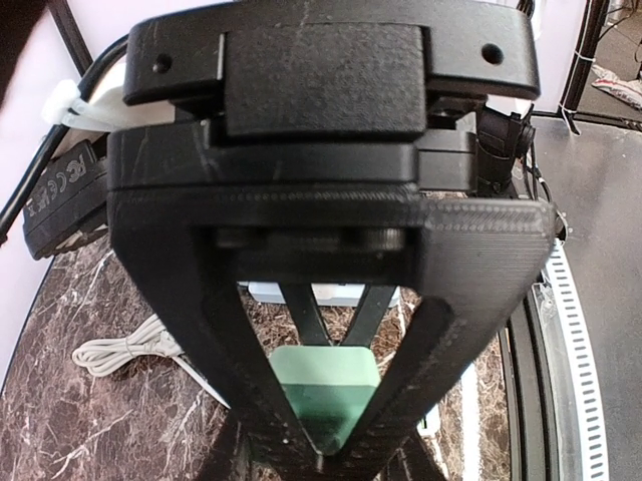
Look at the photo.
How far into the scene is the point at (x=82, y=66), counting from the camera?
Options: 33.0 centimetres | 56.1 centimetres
56.1 centimetres
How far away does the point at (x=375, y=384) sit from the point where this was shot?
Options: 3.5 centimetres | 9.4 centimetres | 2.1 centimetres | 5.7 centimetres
9.4 centimetres
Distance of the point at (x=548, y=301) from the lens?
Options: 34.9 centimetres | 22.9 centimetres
34.9 centimetres
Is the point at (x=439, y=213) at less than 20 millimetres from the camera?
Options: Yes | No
No
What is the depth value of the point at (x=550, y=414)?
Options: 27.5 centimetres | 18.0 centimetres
27.5 centimetres
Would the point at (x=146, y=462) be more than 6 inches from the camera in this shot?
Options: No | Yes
Yes
